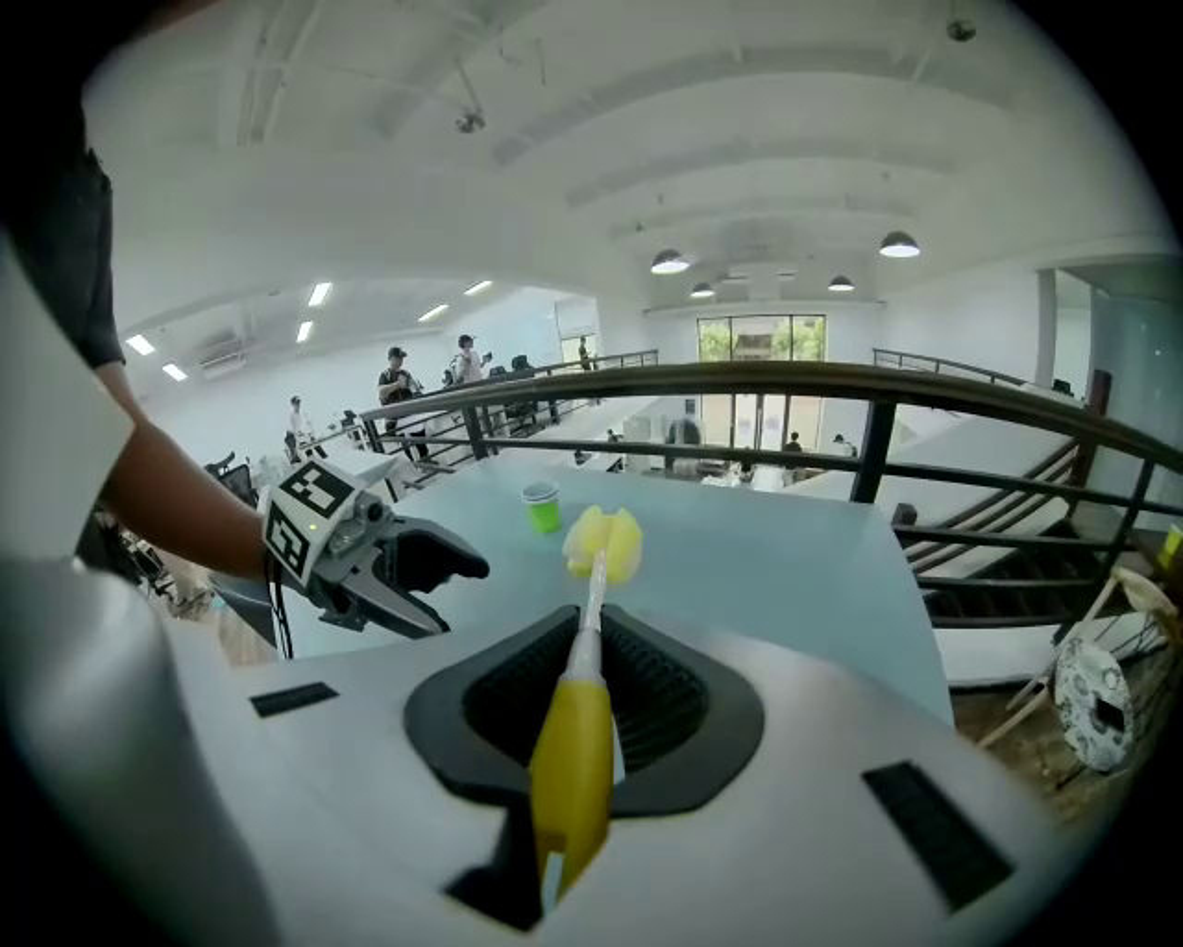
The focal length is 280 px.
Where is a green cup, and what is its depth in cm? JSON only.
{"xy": [540, 498], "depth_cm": 51.6}
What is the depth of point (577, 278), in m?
4.305
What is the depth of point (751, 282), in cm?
470.6
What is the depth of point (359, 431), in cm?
459.9
